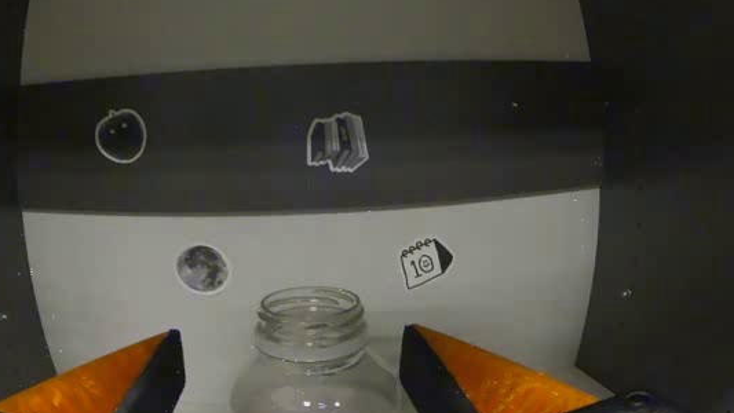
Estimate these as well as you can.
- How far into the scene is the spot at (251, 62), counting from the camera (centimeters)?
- ~27.9 centimeters
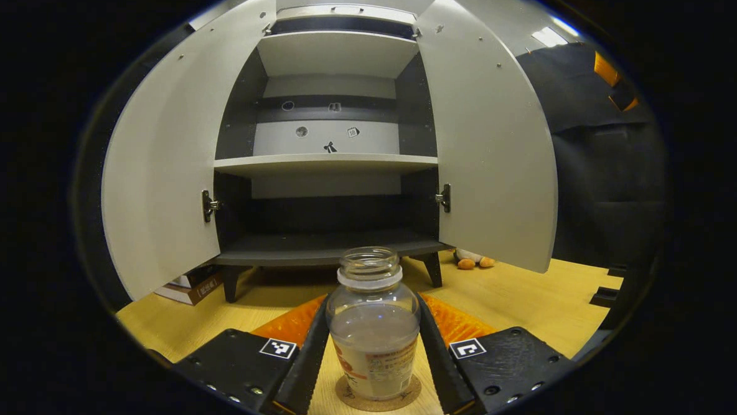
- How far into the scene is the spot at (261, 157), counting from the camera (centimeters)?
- ~31.1 centimeters
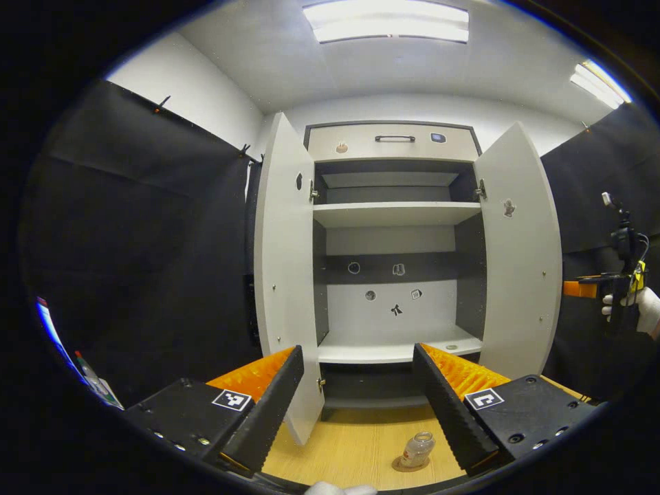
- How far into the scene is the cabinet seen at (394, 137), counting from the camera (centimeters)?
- ~51.6 centimeters
